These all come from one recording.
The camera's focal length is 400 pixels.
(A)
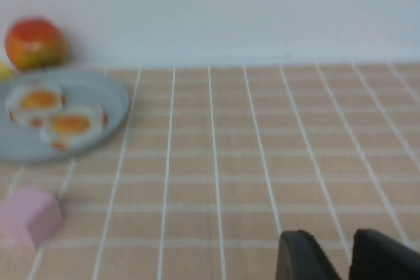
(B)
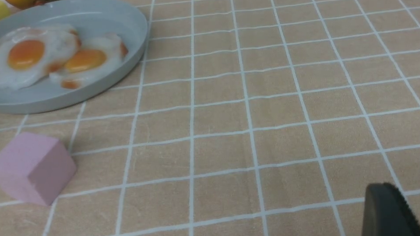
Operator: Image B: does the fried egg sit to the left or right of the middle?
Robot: Left.
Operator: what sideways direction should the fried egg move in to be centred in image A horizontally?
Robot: Right.
